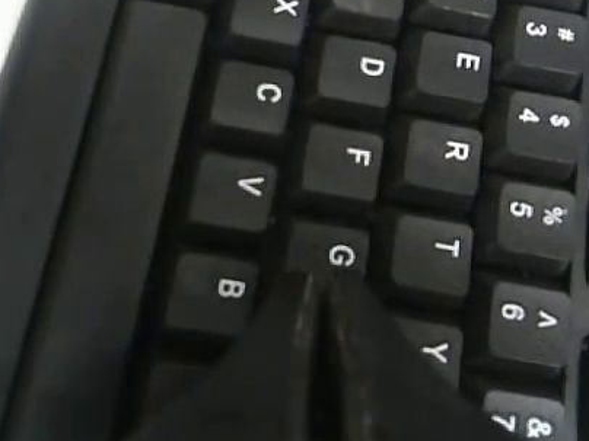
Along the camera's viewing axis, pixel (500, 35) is 0.14 m out.
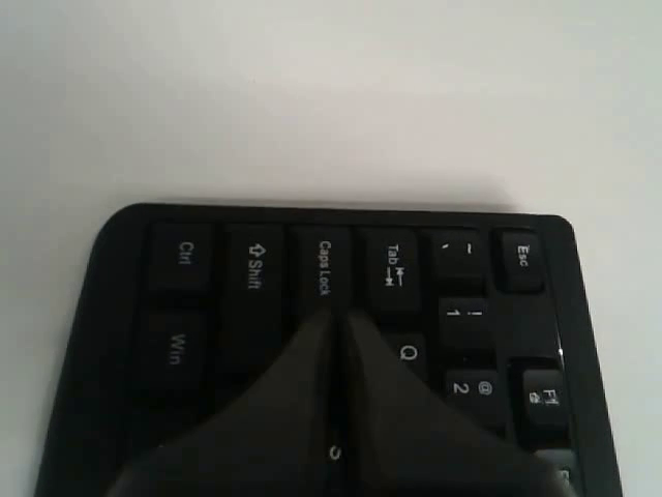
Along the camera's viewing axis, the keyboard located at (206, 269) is 0.13 m out.
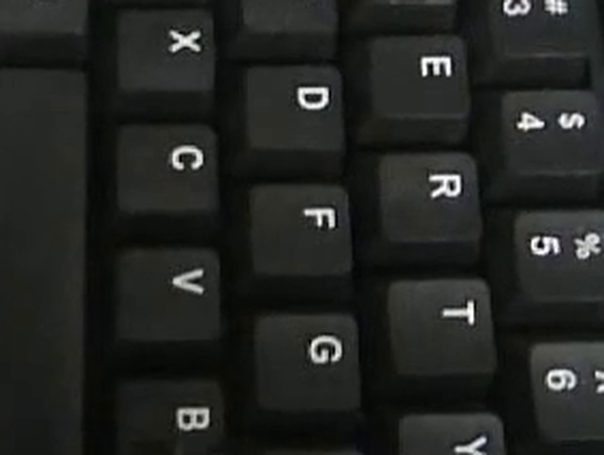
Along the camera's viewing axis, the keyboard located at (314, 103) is 0.16 m out.
